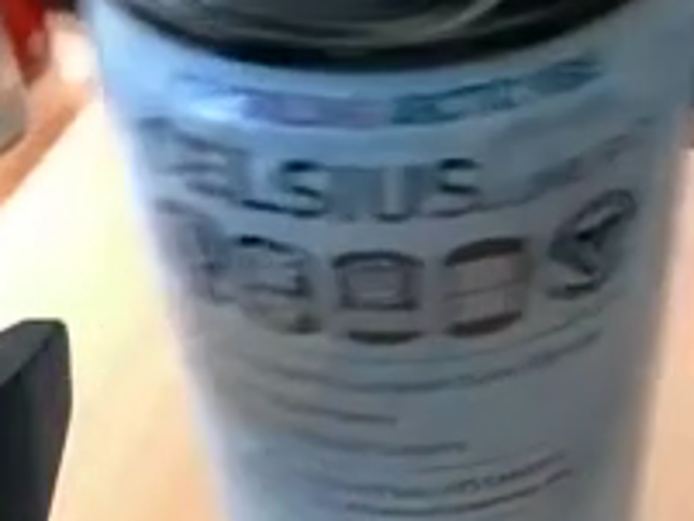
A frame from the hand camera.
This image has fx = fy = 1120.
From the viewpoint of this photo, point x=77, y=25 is 666 mm away.
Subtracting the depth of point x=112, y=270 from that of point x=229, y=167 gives -393 mm.
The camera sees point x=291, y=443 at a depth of 143 mm.
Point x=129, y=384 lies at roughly 457 mm from the camera.
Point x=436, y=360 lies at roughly 129 mm from the camera.
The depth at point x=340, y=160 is 111 mm.
